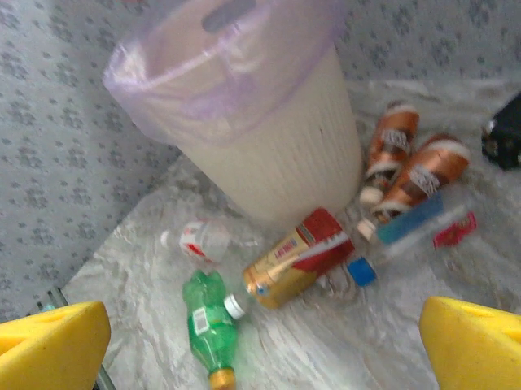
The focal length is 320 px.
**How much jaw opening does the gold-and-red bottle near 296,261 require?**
~65 millimetres

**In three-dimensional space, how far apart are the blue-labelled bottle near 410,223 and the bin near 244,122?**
~219 millimetres

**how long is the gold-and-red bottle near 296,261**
~180 millimetres

